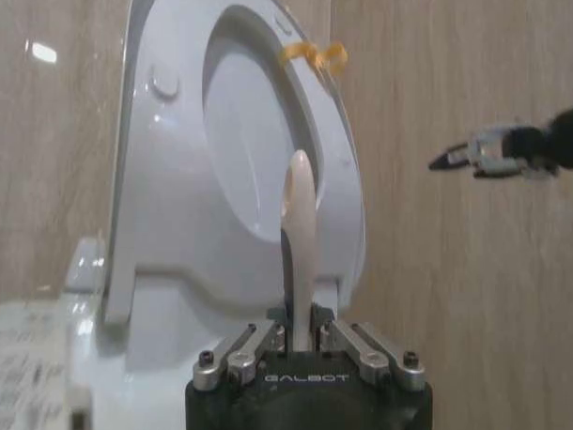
* **depth excess of the point at [541, 188] over the white handle at [301, 225] (millimeters):** 407
